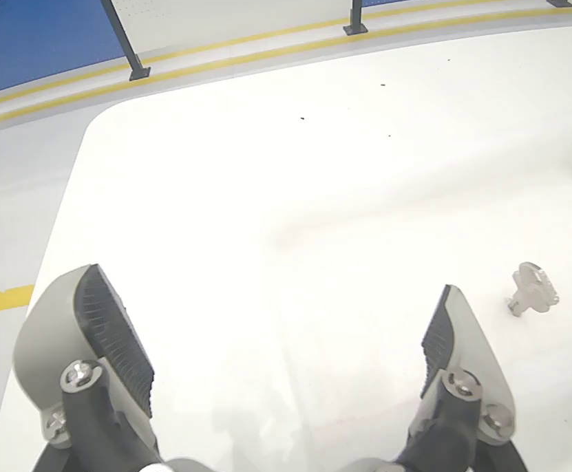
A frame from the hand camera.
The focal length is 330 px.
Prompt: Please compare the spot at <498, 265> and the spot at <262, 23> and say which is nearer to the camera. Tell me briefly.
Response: It's the spot at <498, 265>.

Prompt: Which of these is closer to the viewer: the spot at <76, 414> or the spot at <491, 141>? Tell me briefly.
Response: It's the spot at <76, 414>.

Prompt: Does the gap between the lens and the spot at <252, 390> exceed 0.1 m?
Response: yes

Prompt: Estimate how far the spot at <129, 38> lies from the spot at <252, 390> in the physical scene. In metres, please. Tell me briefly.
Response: Close to 2.625 m.

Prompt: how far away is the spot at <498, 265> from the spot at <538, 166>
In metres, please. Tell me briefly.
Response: It comes to 0.112 m.

